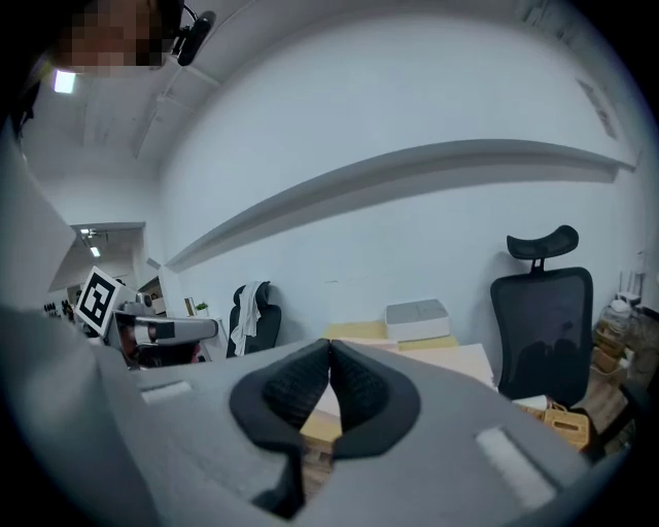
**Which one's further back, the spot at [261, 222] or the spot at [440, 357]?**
the spot at [261, 222]

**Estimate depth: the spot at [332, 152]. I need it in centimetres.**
62.9 centimeters

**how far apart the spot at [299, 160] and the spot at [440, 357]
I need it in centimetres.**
102.8 centimeters

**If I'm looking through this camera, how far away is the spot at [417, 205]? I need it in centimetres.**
68.1 centimeters

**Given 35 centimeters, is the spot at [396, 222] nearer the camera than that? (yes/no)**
no

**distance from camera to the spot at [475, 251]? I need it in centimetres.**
60.7 centimeters

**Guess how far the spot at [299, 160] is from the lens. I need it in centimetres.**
68.8 centimeters

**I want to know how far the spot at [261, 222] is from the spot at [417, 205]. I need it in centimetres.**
97.3 centimeters

